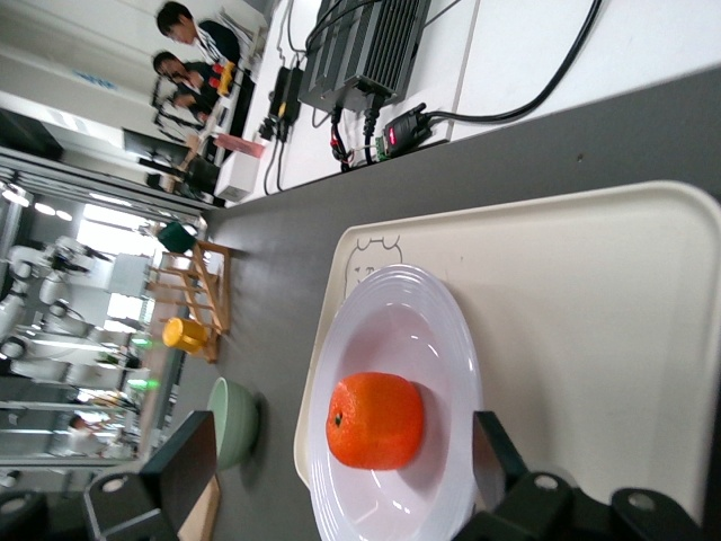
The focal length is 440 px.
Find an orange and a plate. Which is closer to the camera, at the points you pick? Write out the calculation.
Orange: pixel (374, 425), depth ≈ 28.6 cm
Plate: pixel (399, 326), depth ≈ 37.3 cm
Comparison: 28.6 < 37.3
Answer: orange
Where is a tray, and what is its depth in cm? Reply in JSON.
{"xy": [587, 292], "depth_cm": 22.7}
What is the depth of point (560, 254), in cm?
24.6
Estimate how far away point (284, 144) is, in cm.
90.3
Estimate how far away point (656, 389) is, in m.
0.188
